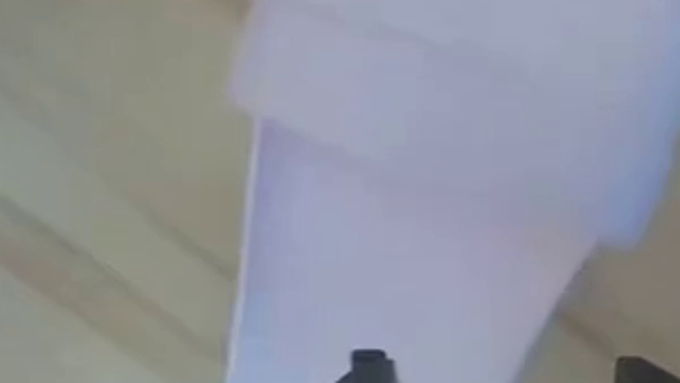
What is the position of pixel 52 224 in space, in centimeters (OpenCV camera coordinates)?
(-9.4, 1.2, 25.9)

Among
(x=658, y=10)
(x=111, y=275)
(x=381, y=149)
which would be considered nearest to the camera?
(x=658, y=10)

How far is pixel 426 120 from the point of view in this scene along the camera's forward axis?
20.2 centimetres

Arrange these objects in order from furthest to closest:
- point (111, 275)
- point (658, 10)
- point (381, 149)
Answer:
point (111, 275)
point (381, 149)
point (658, 10)

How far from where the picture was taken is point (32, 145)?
0.823 feet

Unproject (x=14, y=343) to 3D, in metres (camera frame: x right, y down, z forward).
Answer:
(-0.118, 0.057, 0.283)

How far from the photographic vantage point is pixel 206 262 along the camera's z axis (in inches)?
9.67

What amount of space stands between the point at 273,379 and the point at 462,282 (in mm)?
77

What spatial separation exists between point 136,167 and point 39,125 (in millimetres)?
33

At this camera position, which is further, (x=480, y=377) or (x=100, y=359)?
(x=100, y=359)

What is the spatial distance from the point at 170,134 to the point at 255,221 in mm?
37

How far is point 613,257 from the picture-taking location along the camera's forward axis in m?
0.203

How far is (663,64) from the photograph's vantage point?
179mm

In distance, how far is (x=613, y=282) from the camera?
205 millimetres

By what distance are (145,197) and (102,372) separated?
0.075 metres

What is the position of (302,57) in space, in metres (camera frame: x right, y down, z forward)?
(-0.009, -0.036, 0.208)

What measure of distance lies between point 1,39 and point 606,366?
0.687 ft

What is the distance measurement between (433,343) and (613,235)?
6.6 centimetres

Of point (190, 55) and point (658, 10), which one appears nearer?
point (658, 10)

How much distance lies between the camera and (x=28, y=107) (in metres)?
0.246

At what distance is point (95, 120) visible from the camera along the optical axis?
0.241 metres

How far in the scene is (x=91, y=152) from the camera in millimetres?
245

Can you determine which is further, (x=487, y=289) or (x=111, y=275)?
(x=111, y=275)
